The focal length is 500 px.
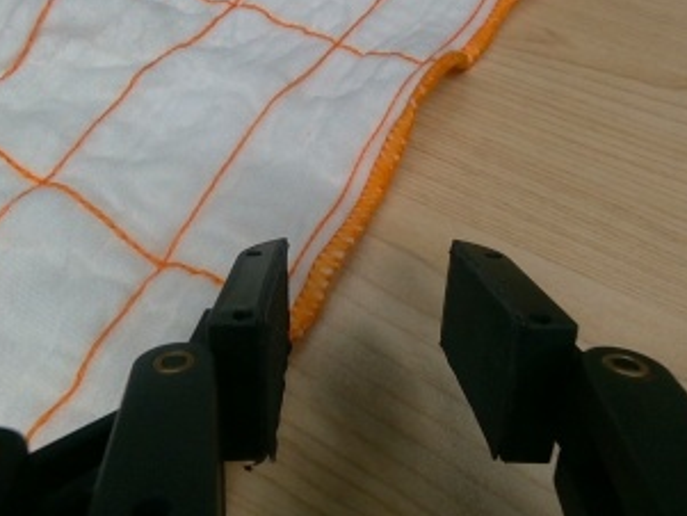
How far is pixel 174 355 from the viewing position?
69 mm

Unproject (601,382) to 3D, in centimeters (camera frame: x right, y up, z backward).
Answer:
(3.3, -1.6, -6.5)

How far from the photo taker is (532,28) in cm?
18.9

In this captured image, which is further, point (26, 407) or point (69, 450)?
point (26, 407)

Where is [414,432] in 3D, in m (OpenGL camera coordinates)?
(0.016, -0.041, -0.116)

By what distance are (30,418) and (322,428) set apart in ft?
0.22

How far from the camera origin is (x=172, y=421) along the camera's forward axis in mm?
57

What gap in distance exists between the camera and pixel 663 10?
19.9 cm

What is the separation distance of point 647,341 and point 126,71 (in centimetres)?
17.6

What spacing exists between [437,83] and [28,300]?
0.464 ft

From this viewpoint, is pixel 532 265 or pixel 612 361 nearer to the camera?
pixel 612 361

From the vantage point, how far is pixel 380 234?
0.14 m

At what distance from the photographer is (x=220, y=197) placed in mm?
141

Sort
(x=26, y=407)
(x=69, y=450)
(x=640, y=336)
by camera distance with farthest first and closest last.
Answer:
(x=640, y=336), (x=26, y=407), (x=69, y=450)

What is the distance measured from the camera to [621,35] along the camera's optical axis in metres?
0.19

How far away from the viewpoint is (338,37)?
17.8 cm

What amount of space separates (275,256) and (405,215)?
0.207ft

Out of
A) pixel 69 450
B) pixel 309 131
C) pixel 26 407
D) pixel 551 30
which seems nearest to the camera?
pixel 69 450

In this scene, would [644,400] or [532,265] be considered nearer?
[644,400]

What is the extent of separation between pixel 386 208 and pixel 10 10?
0.516 ft

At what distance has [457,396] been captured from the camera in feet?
0.40

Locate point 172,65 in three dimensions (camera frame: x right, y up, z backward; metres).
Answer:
(-0.058, 0.065, -0.165)

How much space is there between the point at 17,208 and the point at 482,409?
0.433ft
